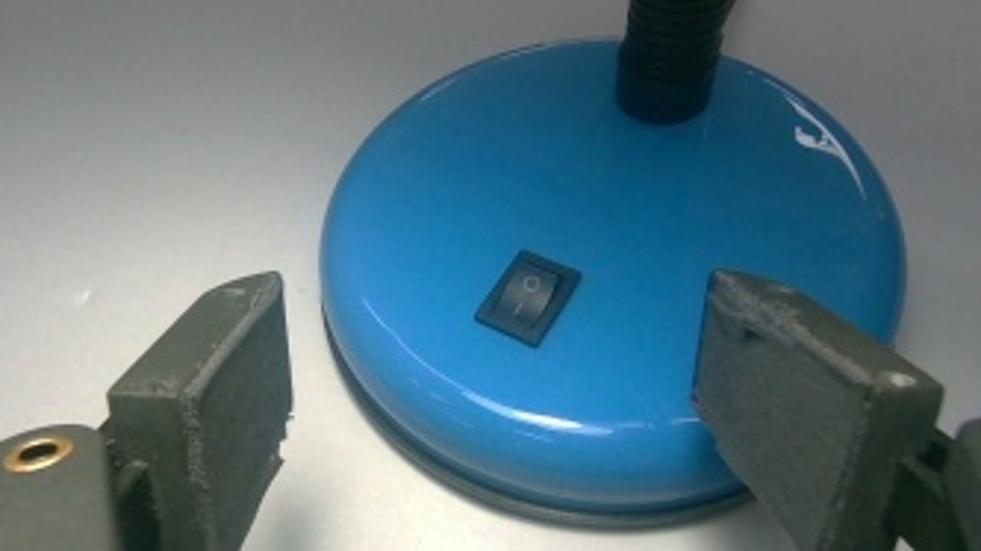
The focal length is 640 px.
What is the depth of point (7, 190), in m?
0.218
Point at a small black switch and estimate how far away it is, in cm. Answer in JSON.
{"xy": [528, 299], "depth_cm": 13.6}
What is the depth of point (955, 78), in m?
0.199
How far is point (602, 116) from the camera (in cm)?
16.7
